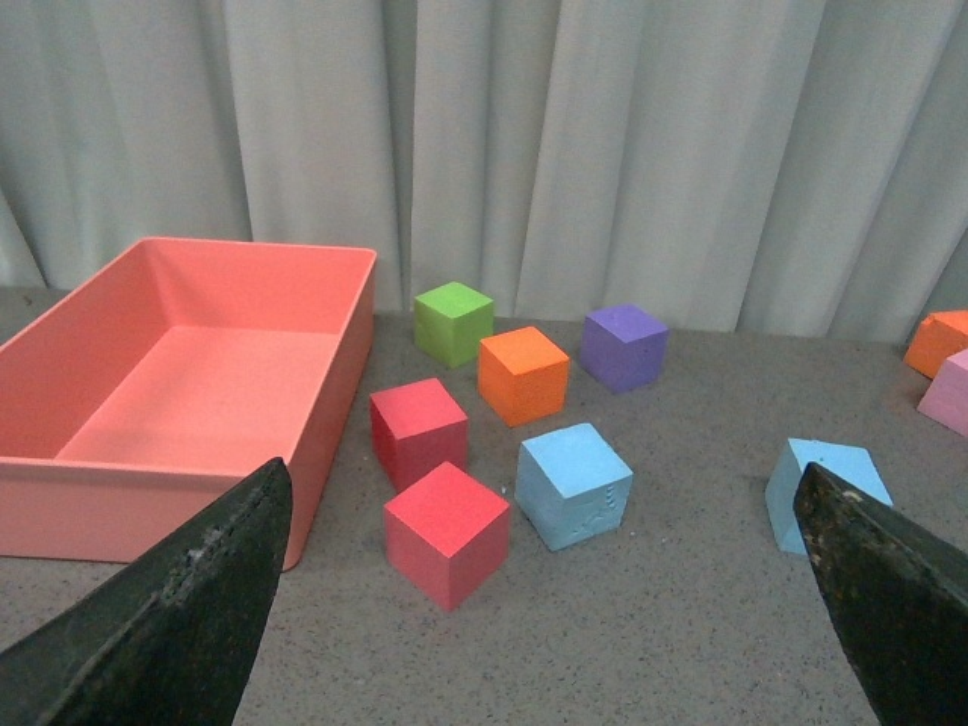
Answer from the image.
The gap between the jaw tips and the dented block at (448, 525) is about 286 millimetres.
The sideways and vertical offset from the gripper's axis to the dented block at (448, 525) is 31 millimetres to the left and 204 millimetres down.
